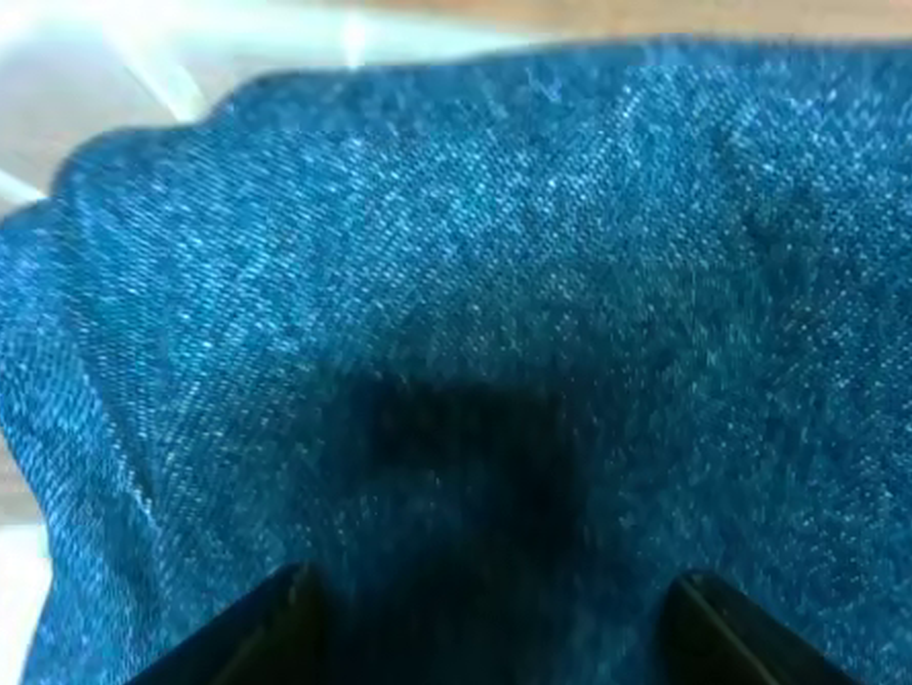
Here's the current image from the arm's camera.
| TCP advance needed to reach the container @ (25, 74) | 0.225 m |
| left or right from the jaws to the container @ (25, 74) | left |
